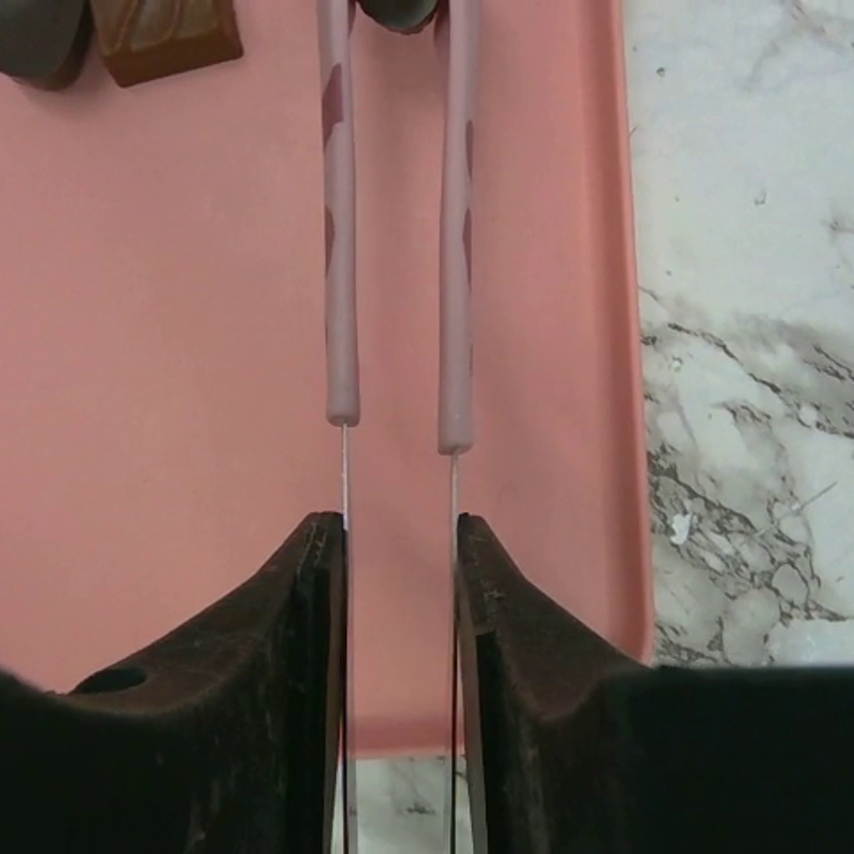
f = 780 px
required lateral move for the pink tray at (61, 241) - Left.
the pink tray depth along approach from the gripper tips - 3.8 in.
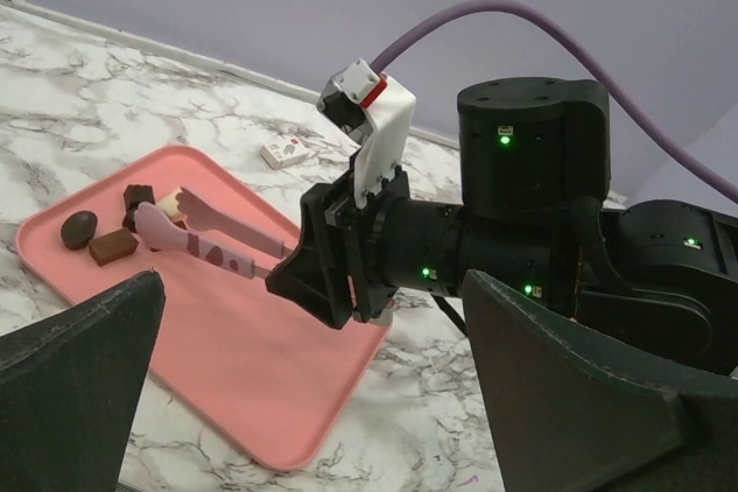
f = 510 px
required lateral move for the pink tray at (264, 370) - Left.
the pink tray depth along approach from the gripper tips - 3.9 in.
